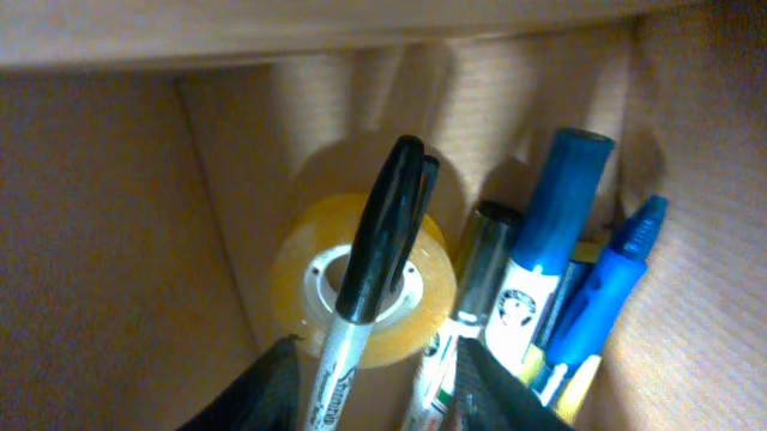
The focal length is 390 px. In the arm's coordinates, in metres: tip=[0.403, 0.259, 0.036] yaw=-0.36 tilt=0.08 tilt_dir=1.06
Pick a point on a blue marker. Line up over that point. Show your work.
Blue marker: at (584, 327)
Going straight down, the gripper lands at: (379, 274)
Error right in the image ≈ 0.060 m
Error up in the image ≈ -0.004 m
Image right, in the arm's axes = (cos(yaw), sin(yaw)) = (cos(-0.36), sin(-0.36)) = (0.936, -0.352)
Image up, in the arm's axes = (-sin(yaw), cos(yaw)) = (0.352, 0.936)
Move = error right × image right + error up × image up = 0.060 × (0.936, -0.352) + (-0.004) × (0.352, 0.936) = (0.055, -0.025) m
Target = tip + move = (0.403, 0.259) + (0.055, -0.025) = (0.458, 0.234) m
Length of the move = √(0.055² + (-0.025)²) = 0.060 m
Lined up before moving (within 0.02 m)? 0.060 ≥ 0.02, so no
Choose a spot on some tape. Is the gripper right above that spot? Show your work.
Tape: at (315, 247)
Going straight down, the gripper lands at: (379, 274)
Error right in the image ≈ -0.018 m
Error up in the image ≈ 0.018 m
Image right, in the arm's axes = (cos(yaw), sin(yaw)) = (cos(-0.36), sin(-0.36)) = (0.936, -0.352)
Image up, in the arm's axes = (-sin(yaw), cos(yaw)) = (0.352, 0.936)
Move = error right × image right + error up × image up = -0.018 × (0.936, -0.352) + 0.018 × (0.352, 0.936) = (-0.011, 0.023) m
Target = tip + move = (0.403, 0.259) + (-0.011, 0.023) = (0.392, 0.282) m
Length of the move = √((-0.011)² + 0.023²) = 0.025 m
Lined up (within 0.02 m)? 0.025 ≥ 0.02, so no
